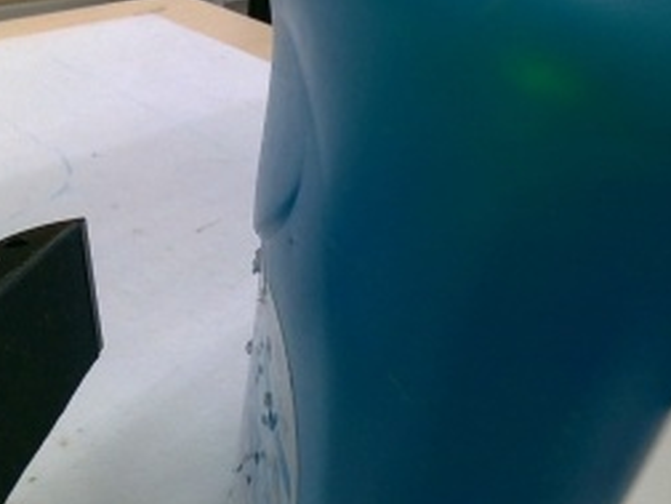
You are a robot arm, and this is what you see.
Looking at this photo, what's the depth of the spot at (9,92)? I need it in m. 0.344 meters
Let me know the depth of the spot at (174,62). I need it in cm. 41.5 centimeters
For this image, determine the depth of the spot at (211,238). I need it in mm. 262 millimeters
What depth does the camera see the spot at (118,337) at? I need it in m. 0.209 meters
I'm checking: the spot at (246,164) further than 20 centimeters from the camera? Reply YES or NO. YES
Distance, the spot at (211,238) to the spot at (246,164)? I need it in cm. 7.1 centimeters
